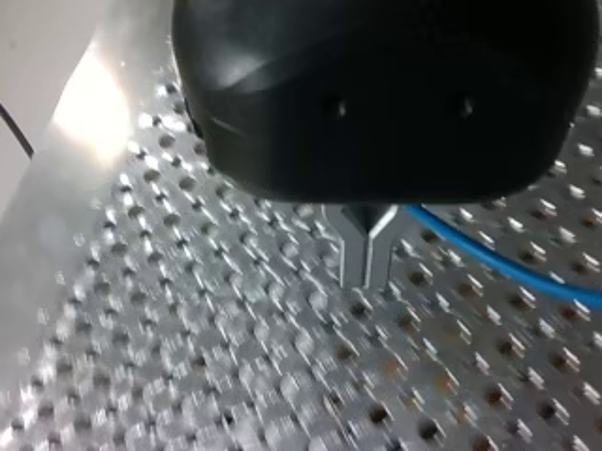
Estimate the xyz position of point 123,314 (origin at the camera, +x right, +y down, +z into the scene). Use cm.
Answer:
(-8.0, 4.0, 25.9)

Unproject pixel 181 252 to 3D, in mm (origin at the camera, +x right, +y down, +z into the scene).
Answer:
(-55, 13, 266)

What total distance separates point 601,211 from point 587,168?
0.02 metres

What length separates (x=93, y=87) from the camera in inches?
12.54

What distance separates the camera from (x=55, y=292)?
0.895 ft

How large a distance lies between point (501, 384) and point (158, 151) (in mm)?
194

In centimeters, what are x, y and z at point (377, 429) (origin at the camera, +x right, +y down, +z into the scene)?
(2.9, 7.9, 21.8)

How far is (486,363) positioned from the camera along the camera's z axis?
0.719ft

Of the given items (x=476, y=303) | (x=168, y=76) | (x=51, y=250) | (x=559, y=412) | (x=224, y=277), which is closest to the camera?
(x=559, y=412)

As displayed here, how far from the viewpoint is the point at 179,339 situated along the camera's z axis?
248mm

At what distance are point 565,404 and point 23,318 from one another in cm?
23.8

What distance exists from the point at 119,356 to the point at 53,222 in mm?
83

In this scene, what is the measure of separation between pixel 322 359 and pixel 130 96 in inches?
6.95

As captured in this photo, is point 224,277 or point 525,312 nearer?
point 525,312

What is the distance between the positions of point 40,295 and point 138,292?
0.165 ft

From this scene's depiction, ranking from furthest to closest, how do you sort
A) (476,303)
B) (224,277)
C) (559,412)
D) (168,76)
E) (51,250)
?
1. (168,76)
2. (51,250)
3. (224,277)
4. (476,303)
5. (559,412)

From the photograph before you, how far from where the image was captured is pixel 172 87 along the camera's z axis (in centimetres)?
30.6

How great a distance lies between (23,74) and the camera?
1304 millimetres

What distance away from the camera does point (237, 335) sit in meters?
0.24

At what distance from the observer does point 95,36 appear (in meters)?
0.33

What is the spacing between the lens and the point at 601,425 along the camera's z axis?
0.667 feet

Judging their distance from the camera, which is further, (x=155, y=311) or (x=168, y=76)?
(x=168, y=76)

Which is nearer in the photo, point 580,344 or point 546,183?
point 580,344
